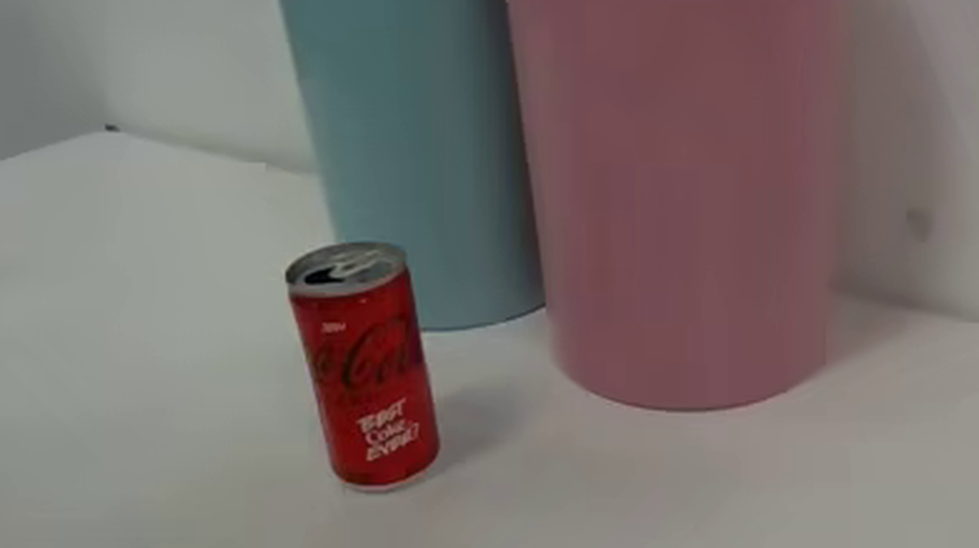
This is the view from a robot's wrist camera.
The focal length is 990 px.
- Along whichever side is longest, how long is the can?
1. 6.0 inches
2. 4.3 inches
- 2
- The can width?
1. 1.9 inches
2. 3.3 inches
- 1
